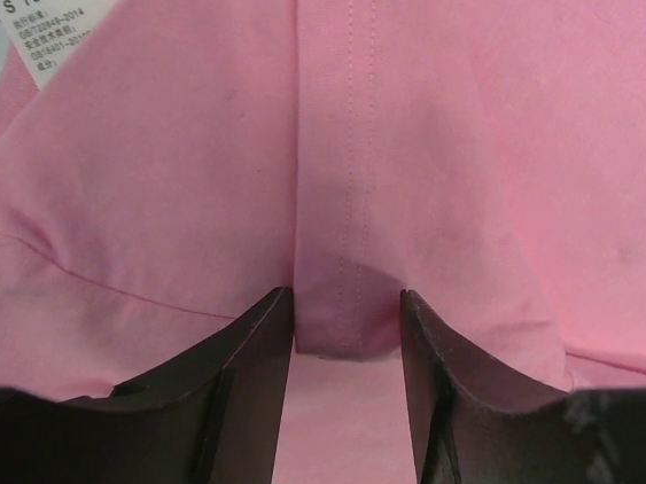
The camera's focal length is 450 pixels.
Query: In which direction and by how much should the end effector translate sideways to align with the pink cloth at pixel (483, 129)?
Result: right: 4.6 cm
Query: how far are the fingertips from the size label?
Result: about 11.6 cm
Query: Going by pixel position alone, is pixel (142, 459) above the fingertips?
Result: no
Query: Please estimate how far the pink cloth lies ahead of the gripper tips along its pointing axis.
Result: about 4.1 cm
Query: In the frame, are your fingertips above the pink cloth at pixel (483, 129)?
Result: no
